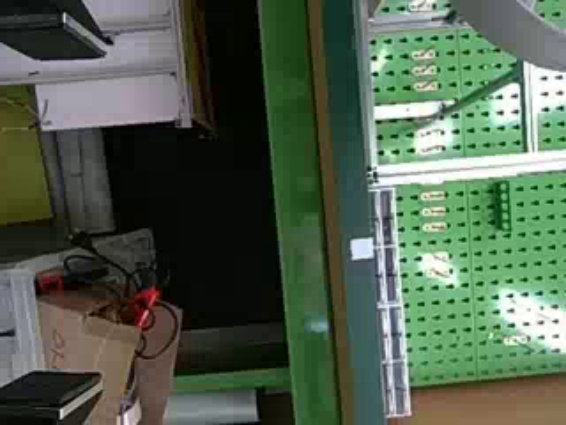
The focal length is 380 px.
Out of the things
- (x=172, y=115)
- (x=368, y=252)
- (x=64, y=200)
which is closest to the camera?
(x=368, y=252)

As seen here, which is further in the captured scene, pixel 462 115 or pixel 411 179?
pixel 462 115

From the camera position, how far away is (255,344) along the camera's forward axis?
131.9 centimetres

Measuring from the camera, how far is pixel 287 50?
47.2 cm

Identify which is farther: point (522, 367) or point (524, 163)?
point (522, 367)

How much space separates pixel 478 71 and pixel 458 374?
0.993 meters

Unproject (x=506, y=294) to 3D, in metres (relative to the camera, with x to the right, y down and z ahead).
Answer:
(0.740, 0.272, 1.223)

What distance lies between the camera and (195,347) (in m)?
1.323

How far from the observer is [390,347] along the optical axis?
1073 millimetres

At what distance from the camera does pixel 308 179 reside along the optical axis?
47.3 cm

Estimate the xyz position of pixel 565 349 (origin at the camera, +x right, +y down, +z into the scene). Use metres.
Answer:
(0.950, 0.463, 1.229)

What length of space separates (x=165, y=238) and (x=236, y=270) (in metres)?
0.258

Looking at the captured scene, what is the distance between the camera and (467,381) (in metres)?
1.242

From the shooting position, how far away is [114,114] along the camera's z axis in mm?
870

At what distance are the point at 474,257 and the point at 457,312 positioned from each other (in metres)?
0.190

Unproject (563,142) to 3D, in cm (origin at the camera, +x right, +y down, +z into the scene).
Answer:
(91.1, -22.7, 119.3)

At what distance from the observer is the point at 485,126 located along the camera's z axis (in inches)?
47.14

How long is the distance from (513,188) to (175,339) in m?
1.105

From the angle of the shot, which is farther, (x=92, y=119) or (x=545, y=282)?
(x=545, y=282)

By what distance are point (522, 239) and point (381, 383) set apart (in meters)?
1.107

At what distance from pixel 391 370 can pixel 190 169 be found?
0.880m

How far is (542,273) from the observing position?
121.8 cm

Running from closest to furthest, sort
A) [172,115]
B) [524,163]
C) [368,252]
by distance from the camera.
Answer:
[368,252]
[524,163]
[172,115]
